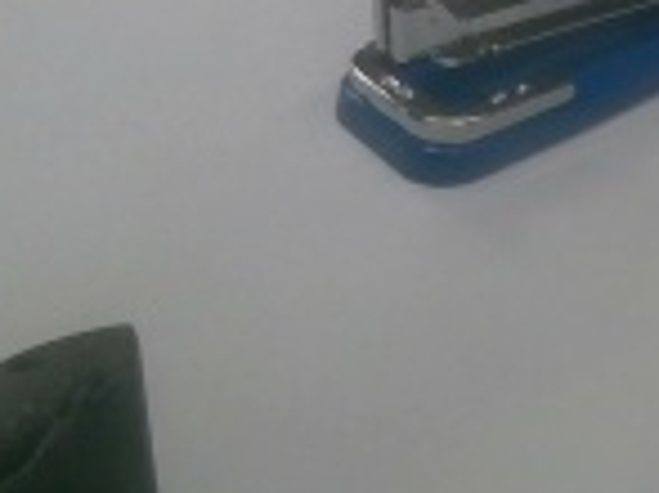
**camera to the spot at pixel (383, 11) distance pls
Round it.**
Looks like 10 inches.

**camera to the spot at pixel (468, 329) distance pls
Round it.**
Looks like 8 inches.

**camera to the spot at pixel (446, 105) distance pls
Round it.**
Looks like 10 inches.

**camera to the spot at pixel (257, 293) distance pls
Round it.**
Looks like 9 inches.

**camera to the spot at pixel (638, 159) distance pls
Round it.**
Looks like 10 inches.

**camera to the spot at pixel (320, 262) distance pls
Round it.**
Looks like 9 inches.

